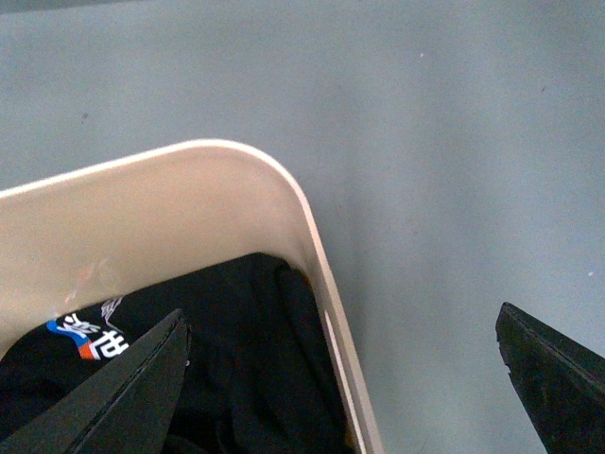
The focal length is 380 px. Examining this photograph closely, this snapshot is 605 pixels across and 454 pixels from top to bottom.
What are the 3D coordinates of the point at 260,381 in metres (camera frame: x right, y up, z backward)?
(-0.031, -0.109, -0.272)

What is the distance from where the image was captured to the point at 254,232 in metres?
0.276

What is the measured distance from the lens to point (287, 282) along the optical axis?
0.932 feet

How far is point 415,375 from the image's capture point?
1.146 feet

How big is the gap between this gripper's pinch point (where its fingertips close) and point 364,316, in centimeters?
28.1

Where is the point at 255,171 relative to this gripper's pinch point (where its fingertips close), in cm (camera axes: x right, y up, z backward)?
(-3.2, 5.3, -9.0)

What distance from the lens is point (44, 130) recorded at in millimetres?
475

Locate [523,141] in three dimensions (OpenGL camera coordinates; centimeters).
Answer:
(25.0, 10.2, -42.4)

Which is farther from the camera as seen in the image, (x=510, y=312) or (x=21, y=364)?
(x=21, y=364)

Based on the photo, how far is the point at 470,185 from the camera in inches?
16.15

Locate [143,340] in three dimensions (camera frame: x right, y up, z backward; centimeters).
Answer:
(-3.7, -2.5, -8.6)

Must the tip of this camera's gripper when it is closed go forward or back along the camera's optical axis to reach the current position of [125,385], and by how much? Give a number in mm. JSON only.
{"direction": "back", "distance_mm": 28}

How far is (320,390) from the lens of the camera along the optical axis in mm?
253

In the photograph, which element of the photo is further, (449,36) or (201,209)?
(449,36)

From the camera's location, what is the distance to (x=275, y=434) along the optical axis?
0.854 ft

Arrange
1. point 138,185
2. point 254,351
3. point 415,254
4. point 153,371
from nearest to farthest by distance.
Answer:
point 153,371
point 138,185
point 254,351
point 415,254

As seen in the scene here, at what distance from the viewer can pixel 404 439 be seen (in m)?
0.332

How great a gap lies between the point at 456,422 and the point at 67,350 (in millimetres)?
349

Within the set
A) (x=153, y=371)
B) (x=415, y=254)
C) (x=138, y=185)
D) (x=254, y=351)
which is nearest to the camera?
(x=153, y=371)

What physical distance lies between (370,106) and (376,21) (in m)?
0.136

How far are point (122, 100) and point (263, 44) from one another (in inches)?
7.74

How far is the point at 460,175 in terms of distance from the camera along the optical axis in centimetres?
41.5

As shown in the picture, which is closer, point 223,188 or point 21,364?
point 223,188

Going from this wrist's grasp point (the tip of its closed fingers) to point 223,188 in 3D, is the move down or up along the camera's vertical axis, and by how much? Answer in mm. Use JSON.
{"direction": "up", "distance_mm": 46}

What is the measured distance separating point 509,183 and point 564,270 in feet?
0.344

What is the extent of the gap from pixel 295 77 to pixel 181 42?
172 millimetres

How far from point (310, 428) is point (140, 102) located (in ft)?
1.412
